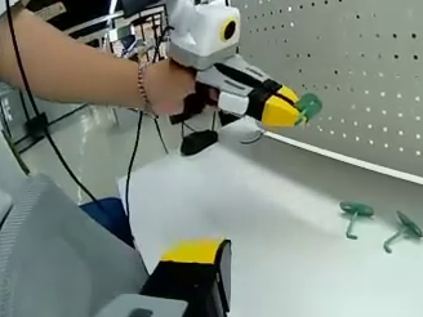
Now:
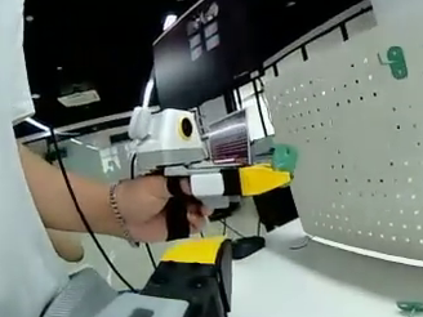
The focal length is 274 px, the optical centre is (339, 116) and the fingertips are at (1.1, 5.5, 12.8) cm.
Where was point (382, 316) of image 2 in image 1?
[326, 218]
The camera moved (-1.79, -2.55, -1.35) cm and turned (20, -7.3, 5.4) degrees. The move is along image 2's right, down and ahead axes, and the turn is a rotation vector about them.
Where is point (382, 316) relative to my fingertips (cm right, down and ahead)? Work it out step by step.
Match in image 1: (326, 218)
Lens distortion: too large to triangulate
Estimated depth ~ 28.4 cm
Right of the camera ~ 5.6 cm
Down from the camera ~ 26.2 cm
From the fingertips = (right, down, depth) - fingertips = (5.6, 26.2, 28.4) - (1.1, 5.5, 12.8) = (4.5, 20.7, 15.6) cm
Between the fingers? no
